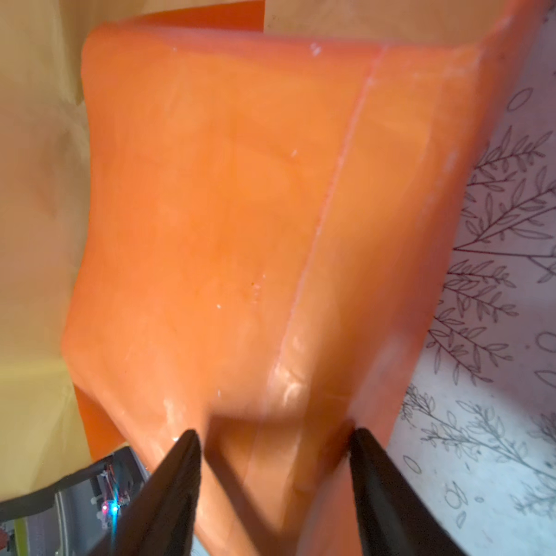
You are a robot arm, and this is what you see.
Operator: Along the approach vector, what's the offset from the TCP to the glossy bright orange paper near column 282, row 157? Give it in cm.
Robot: 1.1 cm
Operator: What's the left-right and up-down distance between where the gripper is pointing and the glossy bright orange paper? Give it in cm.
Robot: right 0.3 cm and up 7.7 cm
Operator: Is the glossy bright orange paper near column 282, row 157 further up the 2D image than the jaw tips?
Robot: yes
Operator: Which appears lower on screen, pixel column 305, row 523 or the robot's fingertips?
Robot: pixel column 305, row 523
